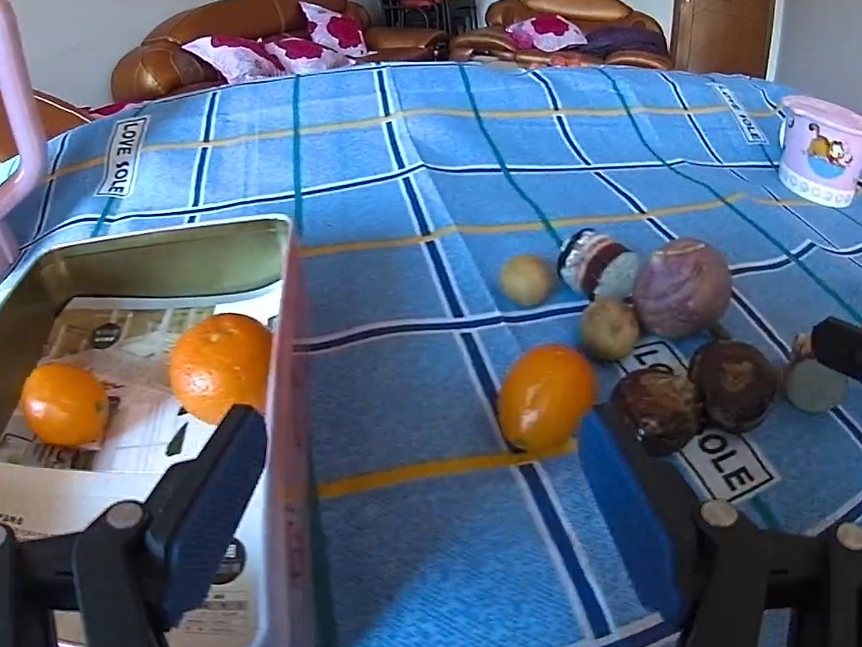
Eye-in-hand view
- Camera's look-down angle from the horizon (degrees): 40
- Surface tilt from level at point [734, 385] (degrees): 29
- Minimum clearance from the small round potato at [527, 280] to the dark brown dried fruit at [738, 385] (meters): 0.079
